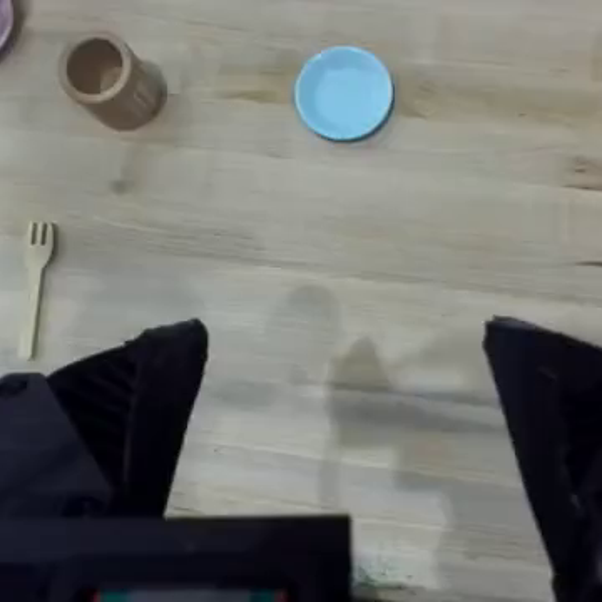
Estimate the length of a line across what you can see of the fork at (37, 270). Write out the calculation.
Physical size ≈ 10.6 cm
Edge pixels: (34, 350), (40, 223)
Apparent size = √((40 - 34)² + (350 - 223)²) = 127 px
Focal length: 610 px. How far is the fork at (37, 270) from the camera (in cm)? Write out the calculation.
Distance from the camera = focal length × physical size / apparent size = 610 × 10.6 / 127 = 50.9 cm
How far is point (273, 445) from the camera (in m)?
0.481
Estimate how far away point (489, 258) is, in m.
0.486
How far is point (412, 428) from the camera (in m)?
0.476
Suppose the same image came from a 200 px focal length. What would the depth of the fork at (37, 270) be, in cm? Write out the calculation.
Distance from the camera = focal length × physical size / apparent size = 200 × 10.6 / 127 = 16.7 cm
